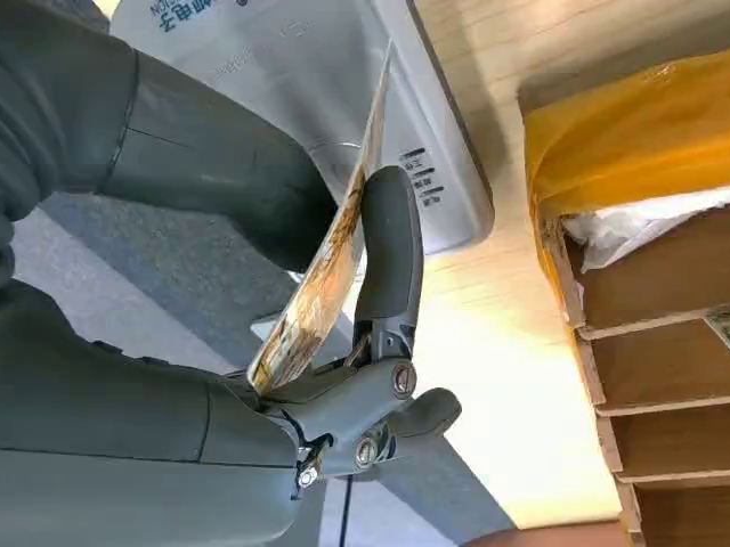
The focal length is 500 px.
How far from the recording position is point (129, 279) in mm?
1462

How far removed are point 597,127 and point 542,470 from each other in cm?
31.5

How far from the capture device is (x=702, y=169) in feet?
0.41

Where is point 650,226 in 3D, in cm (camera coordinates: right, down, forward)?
(7.7, -1.3, 13.3)

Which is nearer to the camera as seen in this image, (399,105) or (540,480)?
(399,105)

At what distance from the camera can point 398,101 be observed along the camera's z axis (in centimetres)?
14.9

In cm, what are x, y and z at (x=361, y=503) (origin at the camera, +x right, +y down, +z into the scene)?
(-2.2, 122.5, 261.2)

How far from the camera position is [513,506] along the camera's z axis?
0.44 meters

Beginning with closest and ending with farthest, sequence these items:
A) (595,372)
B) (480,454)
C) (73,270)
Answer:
(595,372) → (480,454) → (73,270)

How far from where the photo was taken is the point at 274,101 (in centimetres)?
15.4

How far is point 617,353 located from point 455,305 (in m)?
0.11

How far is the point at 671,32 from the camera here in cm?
15.4

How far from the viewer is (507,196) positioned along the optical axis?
0.20m

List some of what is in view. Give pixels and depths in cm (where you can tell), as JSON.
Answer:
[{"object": "sensor", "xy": [325, 90], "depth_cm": 14.9}, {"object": "card", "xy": [325, 267]}]

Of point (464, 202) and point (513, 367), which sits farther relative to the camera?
point (513, 367)

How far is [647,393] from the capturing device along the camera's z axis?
5.62 inches

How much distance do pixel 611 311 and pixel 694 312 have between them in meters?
0.02

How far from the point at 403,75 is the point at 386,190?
0.04 meters
